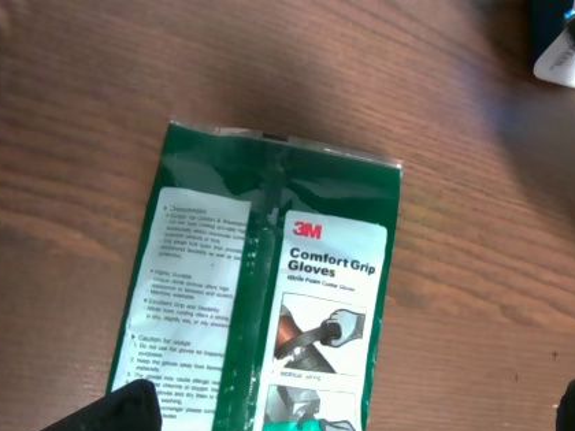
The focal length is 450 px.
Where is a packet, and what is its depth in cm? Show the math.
Location: (249, 335)
Endpoints: (127, 302), (378, 333)
Size in the image = √((378 − 127)² + (333 − 302)²) = 253 px
Actual size ≈ 13.3 cm
Distance = focal length × actual size / size in the image = 450 × 13.3 / 253 = 23.7 cm
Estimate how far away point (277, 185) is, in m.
0.249
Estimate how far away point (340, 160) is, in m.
0.263
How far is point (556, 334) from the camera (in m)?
0.325
